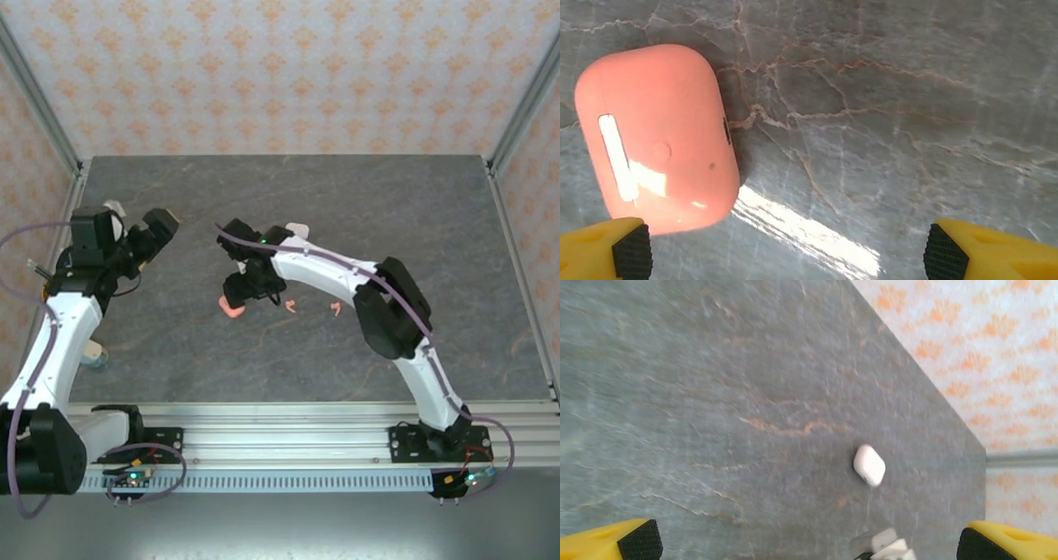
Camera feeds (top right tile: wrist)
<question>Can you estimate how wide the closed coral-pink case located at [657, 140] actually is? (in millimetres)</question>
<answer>Around 43 mm.</answer>
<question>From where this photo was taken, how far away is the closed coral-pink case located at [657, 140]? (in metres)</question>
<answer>Around 0.111 m.</answer>
